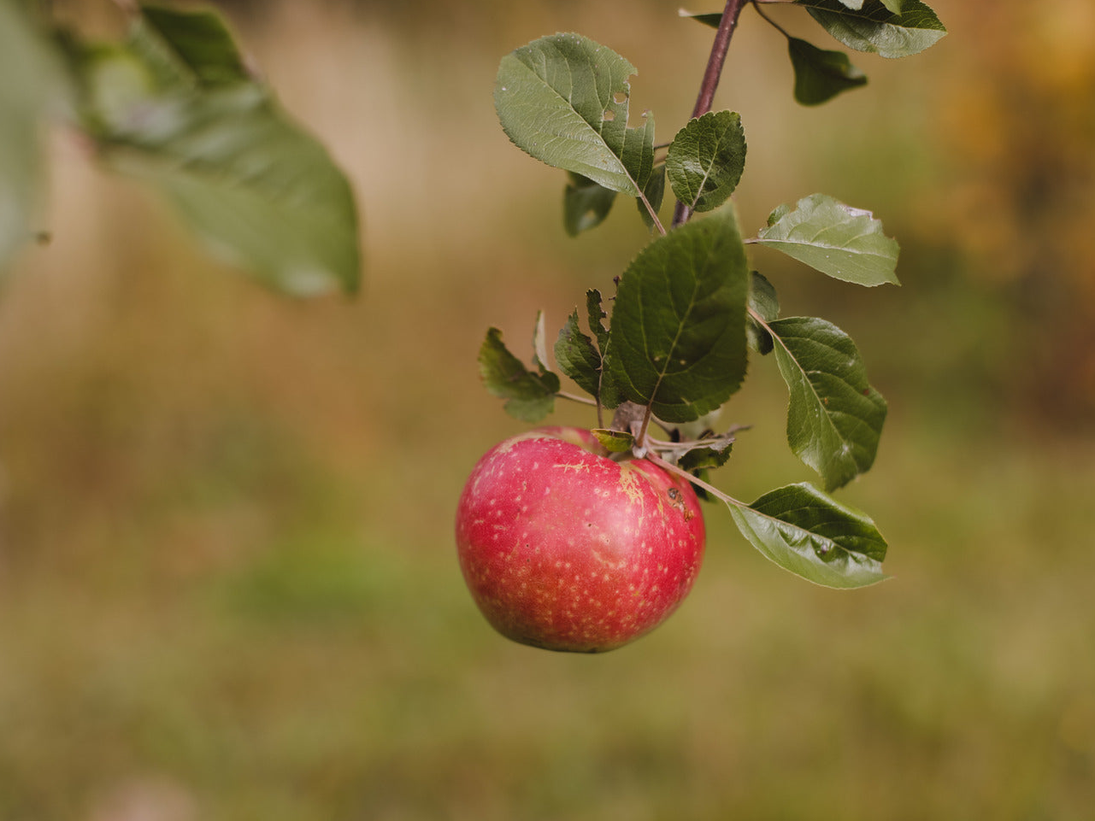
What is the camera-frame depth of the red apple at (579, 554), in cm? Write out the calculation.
Edge pixels: (456, 540), (704, 540)
True size parallel to the image plane ≈ 6.2 cm
Apparent size = 704 - 456 = 248 px
Focal length ≈ 3680 px
Depth = focal length · true size / apparent size = 3680 · 6.2 / 248 = 92.0 cm
